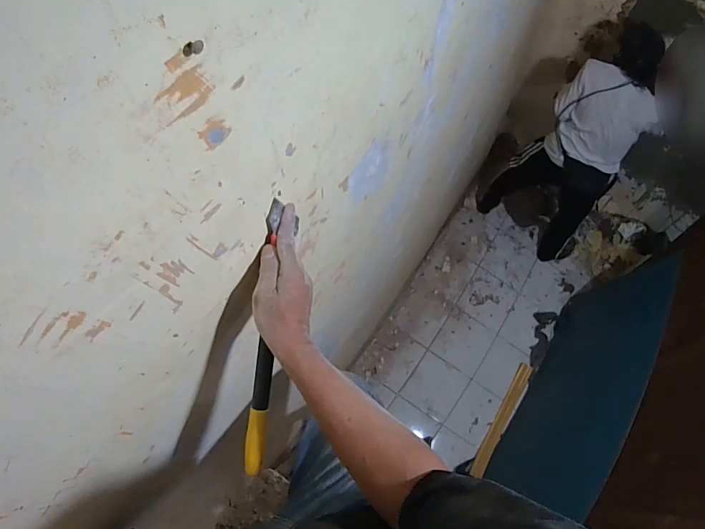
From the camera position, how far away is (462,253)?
9.188 feet

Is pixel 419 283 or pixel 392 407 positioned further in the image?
pixel 419 283

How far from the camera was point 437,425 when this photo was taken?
7.836ft

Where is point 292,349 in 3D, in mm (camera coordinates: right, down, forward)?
(-64, 92, 469)

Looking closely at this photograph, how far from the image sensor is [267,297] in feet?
1.548

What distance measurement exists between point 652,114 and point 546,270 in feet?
4.696

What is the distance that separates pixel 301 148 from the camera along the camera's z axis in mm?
458

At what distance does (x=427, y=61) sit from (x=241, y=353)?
57.0cm

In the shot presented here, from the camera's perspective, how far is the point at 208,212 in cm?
36.3

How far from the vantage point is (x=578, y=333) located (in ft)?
6.915

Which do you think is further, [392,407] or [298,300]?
[392,407]

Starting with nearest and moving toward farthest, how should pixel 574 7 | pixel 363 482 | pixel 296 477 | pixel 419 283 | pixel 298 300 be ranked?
pixel 363 482, pixel 298 300, pixel 296 477, pixel 574 7, pixel 419 283

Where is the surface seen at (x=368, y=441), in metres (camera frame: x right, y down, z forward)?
(0.020, 0.176, 0.419)

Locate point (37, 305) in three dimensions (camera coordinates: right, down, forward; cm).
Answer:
(-20.2, 2.5, 23.2)

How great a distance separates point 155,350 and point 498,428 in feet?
7.753

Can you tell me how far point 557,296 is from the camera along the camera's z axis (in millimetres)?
2747

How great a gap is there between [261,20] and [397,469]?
414mm

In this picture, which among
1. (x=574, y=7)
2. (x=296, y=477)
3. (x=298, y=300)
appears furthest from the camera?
(x=574, y=7)

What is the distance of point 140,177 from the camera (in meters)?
0.264

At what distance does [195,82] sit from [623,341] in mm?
1974

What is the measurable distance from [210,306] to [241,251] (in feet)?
0.242

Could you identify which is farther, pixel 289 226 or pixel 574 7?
pixel 574 7

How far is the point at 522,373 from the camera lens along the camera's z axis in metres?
2.438
